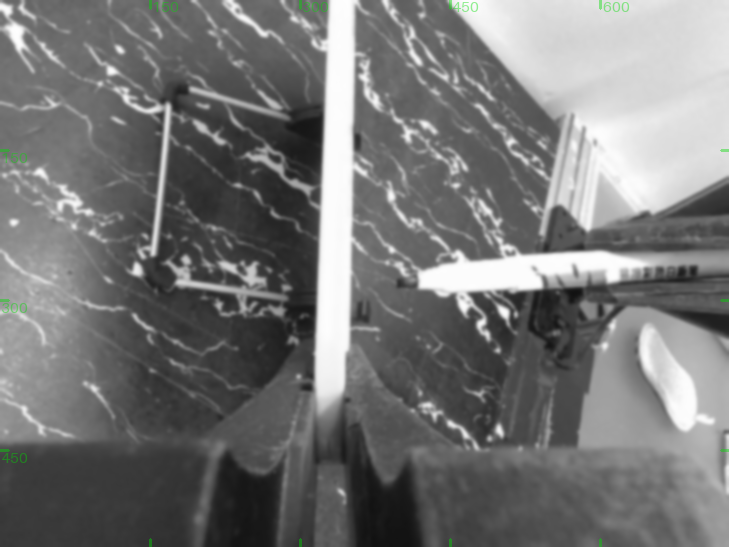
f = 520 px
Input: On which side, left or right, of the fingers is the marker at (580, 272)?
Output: Confirmed: right.
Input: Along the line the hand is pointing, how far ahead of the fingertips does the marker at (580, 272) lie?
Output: That'd be 13 mm.
